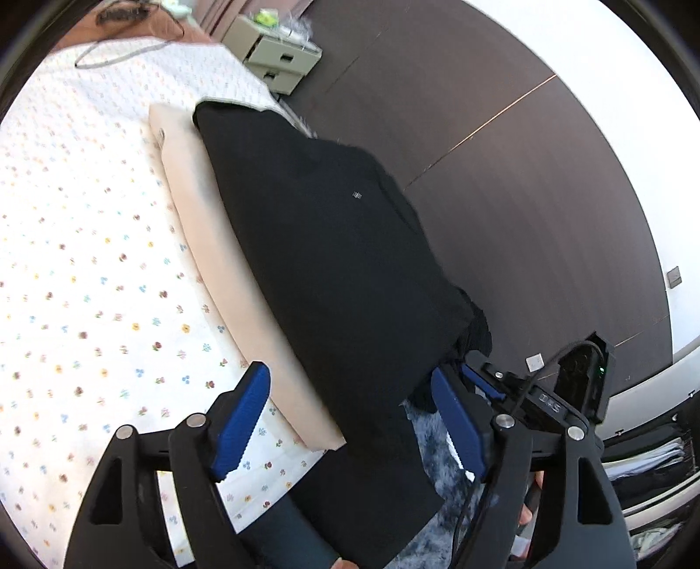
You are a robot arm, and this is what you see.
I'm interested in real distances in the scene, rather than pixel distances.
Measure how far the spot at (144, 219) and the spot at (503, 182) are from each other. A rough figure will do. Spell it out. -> forty-one inches
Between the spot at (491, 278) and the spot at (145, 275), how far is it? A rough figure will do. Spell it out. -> forty-three inches
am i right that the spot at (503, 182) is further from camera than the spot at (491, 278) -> nope
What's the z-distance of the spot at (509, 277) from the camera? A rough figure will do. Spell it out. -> thirty-seven inches
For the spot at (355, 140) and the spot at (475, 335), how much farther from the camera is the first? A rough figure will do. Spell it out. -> eight inches
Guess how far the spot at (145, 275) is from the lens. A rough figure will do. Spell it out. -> seven inches
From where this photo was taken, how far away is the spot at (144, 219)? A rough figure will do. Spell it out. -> eight inches
